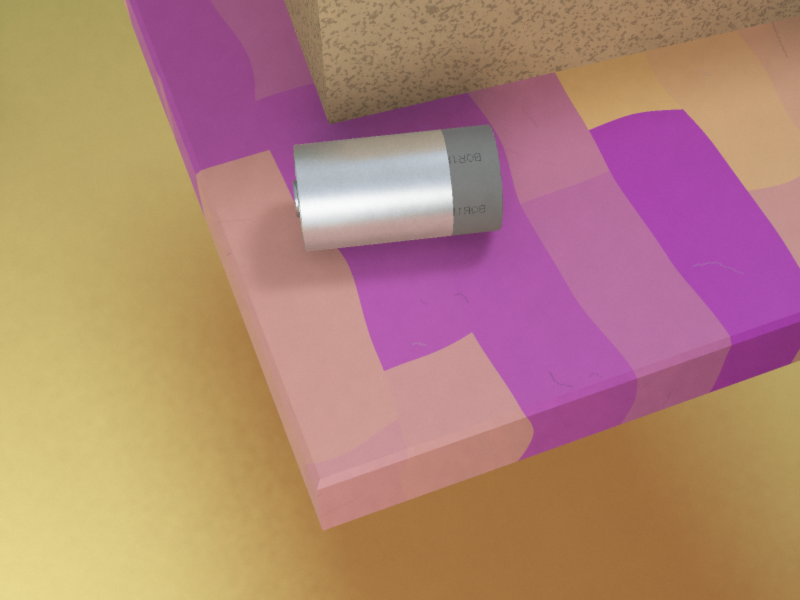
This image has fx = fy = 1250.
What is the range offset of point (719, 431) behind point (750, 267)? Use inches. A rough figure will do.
about 33 inches
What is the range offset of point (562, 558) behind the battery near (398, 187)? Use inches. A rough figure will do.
about 31 inches
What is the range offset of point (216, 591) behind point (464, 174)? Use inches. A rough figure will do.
about 30 inches
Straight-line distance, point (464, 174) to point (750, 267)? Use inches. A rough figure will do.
about 4 inches
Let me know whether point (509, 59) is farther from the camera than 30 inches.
no
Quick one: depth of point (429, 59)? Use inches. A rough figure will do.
about 16 inches
